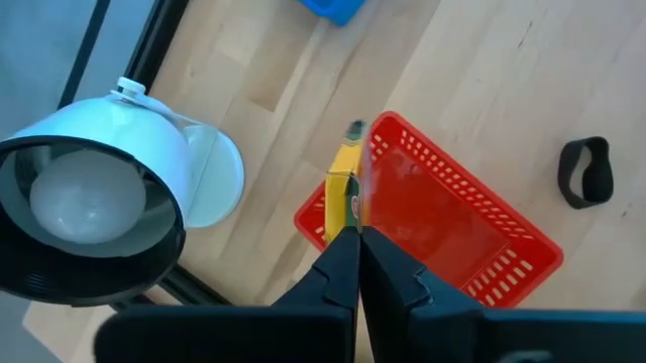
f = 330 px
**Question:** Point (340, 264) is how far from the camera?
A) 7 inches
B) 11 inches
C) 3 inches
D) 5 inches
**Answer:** C)

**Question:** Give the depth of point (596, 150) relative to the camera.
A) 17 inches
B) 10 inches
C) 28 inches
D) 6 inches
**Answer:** B)

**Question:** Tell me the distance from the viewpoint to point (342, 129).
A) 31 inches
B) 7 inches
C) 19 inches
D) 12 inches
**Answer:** D)

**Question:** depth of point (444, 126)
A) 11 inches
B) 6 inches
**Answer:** A)

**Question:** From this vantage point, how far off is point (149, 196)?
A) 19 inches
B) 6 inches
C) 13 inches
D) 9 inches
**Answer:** D)

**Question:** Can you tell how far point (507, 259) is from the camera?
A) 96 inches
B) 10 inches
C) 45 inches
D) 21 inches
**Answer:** B)

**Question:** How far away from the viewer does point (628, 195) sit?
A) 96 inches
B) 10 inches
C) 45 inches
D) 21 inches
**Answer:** B)

